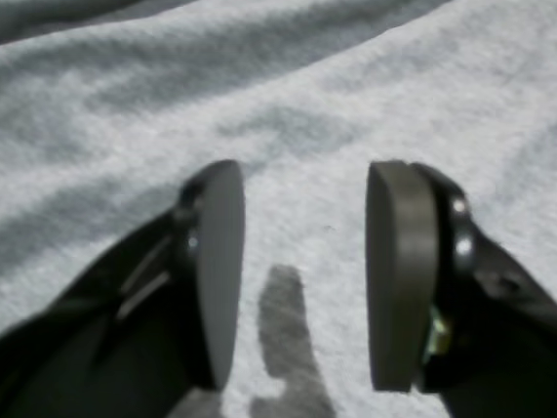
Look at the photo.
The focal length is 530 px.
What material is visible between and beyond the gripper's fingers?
Light grey fabric

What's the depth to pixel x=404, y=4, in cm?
around 27.6 centimetres

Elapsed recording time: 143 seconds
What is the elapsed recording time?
The elapsed recording time is 143 seconds.

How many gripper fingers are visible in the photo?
Two

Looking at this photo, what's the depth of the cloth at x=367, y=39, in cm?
around 27.2 centimetres

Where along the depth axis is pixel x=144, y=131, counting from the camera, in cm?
around 25.5 centimetres

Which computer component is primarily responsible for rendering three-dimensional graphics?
The graphics processing unit (GPU)

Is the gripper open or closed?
Open

